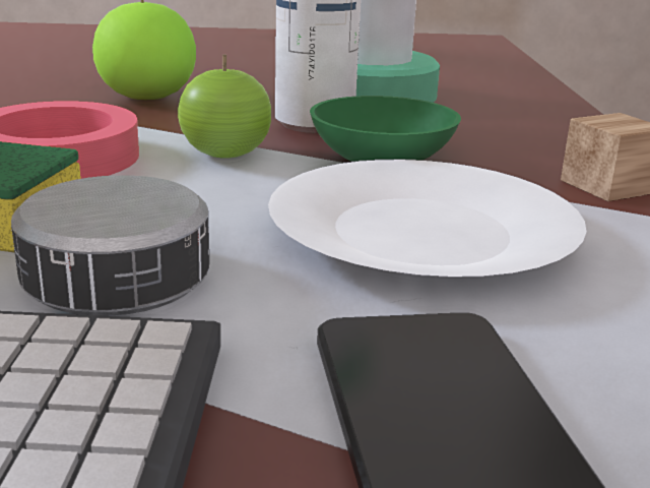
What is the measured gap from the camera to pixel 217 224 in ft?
1.40

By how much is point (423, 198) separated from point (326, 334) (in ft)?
0.57

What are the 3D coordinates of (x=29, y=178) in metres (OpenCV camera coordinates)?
(-0.142, -0.032, 0.383)

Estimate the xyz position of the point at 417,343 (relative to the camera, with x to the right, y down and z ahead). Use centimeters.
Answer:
(3.5, 3.7, 30.5)

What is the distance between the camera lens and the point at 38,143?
465mm

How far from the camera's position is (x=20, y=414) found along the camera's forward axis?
0.24 metres

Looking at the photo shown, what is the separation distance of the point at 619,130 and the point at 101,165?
0.31 metres

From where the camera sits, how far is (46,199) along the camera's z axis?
0.35 meters

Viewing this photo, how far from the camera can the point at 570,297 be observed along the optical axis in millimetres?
363

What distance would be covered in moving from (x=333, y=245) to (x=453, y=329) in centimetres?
8.3

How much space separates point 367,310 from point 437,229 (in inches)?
3.65

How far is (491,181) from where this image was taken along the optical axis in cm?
46.3

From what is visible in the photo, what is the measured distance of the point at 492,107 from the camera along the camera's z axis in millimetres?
680

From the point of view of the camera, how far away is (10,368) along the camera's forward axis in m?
0.27

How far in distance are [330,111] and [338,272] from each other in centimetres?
20.7

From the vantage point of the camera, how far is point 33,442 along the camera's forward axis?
0.23 metres

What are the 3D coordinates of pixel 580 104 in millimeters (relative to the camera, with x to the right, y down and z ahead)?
(220, -120, 700)
